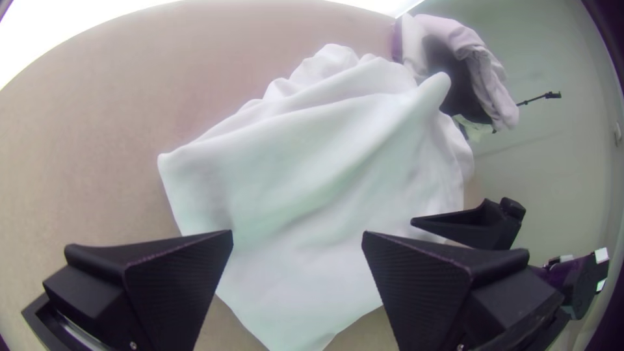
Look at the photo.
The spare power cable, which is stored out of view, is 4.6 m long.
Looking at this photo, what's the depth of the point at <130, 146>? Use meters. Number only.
0.125

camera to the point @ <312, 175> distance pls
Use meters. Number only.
0.132

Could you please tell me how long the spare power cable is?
The spare power cable is 4.6 m long.

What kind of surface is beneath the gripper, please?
A plain, beige-toned tabletop.

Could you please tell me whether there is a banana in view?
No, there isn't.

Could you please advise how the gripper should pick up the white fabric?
Pinch an edge gently and lift slowly.

